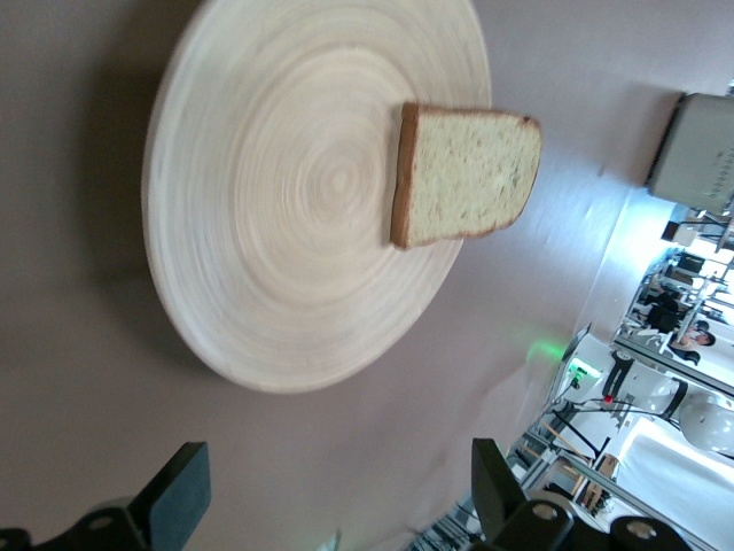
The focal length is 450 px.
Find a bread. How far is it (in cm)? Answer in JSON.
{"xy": [467, 161], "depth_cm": 36.7}
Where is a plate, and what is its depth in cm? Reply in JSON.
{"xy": [283, 284], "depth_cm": 31.2}
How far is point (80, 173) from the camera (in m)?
0.210
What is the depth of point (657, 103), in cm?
91.6
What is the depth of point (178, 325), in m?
0.229
